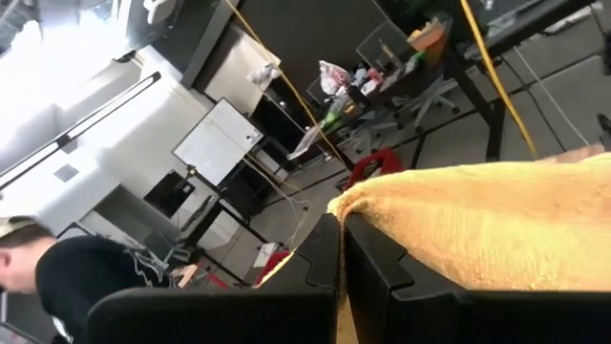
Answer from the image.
- which nearer the towel seen at (x=477, y=220) or the spot at pixel (x=399, y=138): The towel seen at (x=477, y=220).
- lens-to-spot at pixel (x=405, y=132) distance: 258.5 cm.
- the spot at pixel (x=529, y=247) distance from lens: 9.7 cm.
